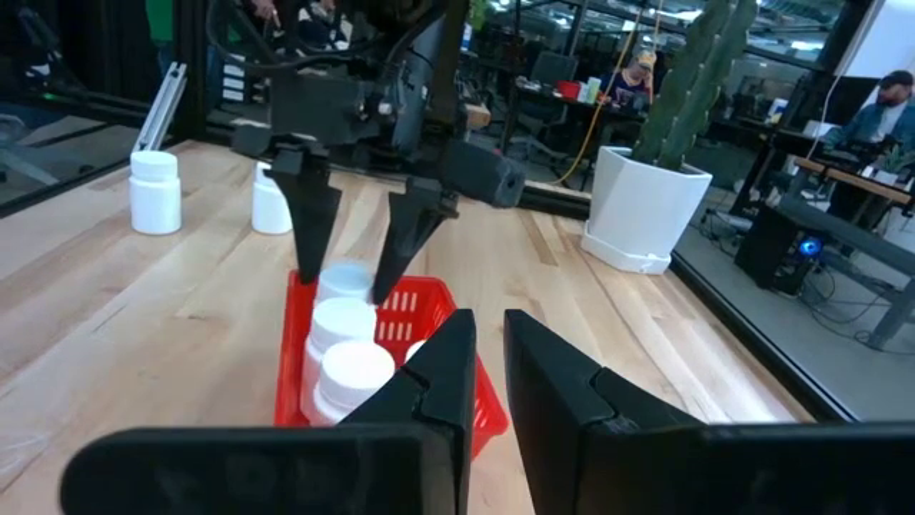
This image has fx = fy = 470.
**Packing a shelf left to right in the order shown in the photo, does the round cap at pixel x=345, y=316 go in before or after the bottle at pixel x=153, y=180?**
After

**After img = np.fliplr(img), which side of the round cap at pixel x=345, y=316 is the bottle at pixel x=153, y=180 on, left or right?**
Right

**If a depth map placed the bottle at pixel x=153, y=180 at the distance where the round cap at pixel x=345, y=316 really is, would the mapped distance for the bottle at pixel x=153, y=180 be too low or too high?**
Too low

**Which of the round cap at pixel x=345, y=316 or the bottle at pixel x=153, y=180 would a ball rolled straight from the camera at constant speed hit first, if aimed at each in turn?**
The round cap

